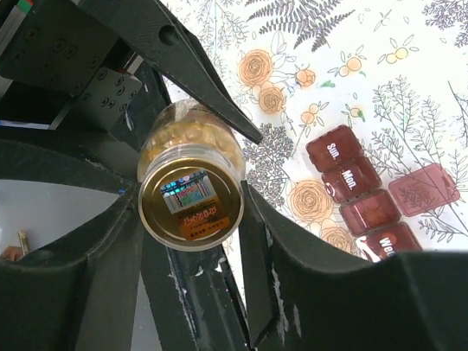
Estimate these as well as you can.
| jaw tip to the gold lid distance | 1.0in. |
